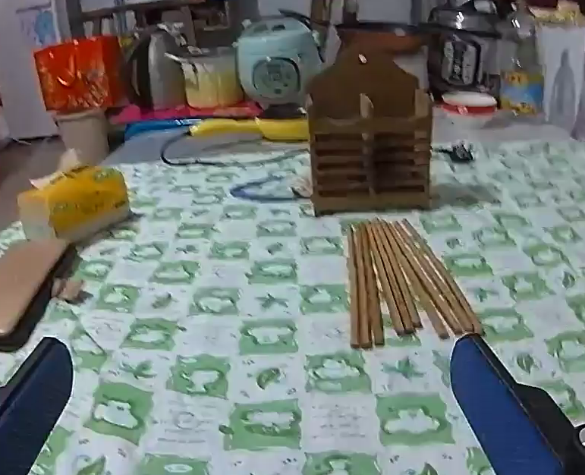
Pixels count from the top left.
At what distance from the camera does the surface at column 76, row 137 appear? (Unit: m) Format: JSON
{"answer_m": 2.025}
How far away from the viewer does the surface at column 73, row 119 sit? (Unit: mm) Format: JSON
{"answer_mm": 1985}
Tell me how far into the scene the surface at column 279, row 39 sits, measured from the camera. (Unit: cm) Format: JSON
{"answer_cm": 106.3}
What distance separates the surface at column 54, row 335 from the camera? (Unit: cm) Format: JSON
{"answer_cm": 34.8}
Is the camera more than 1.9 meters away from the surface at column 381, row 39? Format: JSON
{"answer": false}
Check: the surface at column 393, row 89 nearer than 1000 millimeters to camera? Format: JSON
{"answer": true}
